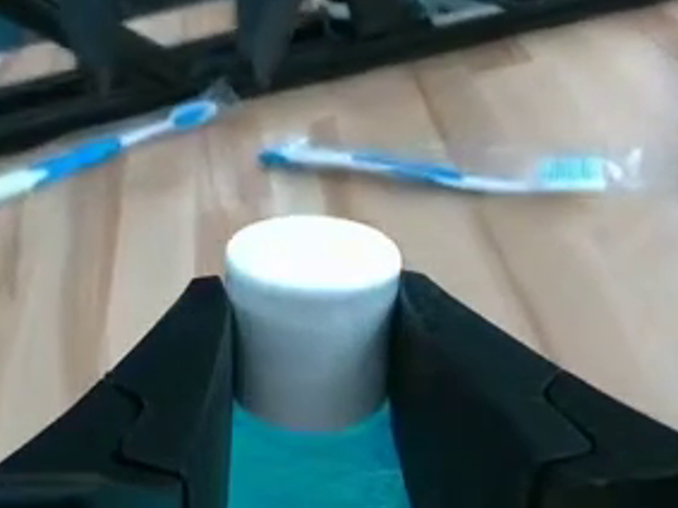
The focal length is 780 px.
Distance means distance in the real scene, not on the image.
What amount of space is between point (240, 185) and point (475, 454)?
0.371 meters

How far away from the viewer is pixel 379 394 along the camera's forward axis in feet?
0.327

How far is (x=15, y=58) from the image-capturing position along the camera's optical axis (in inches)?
24.63

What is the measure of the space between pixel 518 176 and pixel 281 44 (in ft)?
0.867

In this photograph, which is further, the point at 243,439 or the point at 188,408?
the point at 243,439

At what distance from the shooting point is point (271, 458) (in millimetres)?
99

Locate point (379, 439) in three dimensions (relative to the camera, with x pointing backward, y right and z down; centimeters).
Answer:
(-10.1, 0.5, 2.3)

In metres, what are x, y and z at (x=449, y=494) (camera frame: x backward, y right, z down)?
(-0.084, 0.011, 0.024)

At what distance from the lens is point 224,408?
82 mm

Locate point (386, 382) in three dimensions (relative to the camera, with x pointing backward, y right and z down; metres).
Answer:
(-0.102, 0.006, 0.016)

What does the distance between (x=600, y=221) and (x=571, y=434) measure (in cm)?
31.7

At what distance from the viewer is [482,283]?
35.1 centimetres

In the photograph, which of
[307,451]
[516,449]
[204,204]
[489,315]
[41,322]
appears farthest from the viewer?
[204,204]

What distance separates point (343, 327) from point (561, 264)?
10.88 inches

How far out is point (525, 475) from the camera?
0.066 metres

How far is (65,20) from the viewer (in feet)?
0.470

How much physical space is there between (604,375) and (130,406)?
0.870 feet

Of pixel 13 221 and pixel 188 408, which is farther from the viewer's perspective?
pixel 13 221

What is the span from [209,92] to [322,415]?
0.423 m

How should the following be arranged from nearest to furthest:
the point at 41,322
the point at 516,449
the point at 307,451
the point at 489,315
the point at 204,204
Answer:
the point at 516,449, the point at 307,451, the point at 489,315, the point at 41,322, the point at 204,204

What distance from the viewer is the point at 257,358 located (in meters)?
0.094

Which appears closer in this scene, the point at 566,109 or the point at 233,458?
the point at 233,458

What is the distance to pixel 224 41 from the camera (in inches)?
21.32
